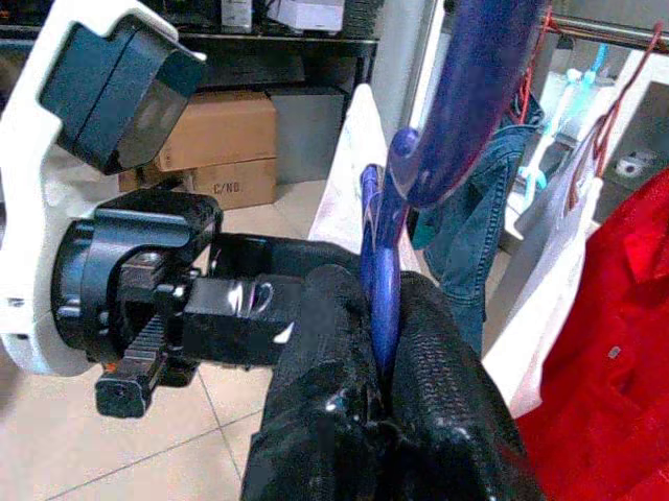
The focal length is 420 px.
Of the two, the spot at pixel x=232, y=293 and the spot at pixel x=376, y=392, which is closest to the camera?
(1) the spot at pixel x=232, y=293
(2) the spot at pixel x=376, y=392
2
How long would a straight line from the spot at pixel x=194, y=431 to the spot at pixel x=376, y=392 be?
(1) 60.1 centimeters
(2) 96.5 centimeters
2
Which is farther away in this picture, the spot at pixel x=22, y=89 or the spot at pixel x=220, y=266?
(1) the spot at pixel x=220, y=266
(2) the spot at pixel x=22, y=89
1
Let me know the depth of the spot at pixel x=418, y=375.
(1) 6.1 centimeters
(2) 1.3 centimeters
(3) 2.8 centimeters
1
Distance of the spot at pixel x=194, y=431 from the lens?
(1) 90.4 centimeters
(2) 193.2 centimeters
1
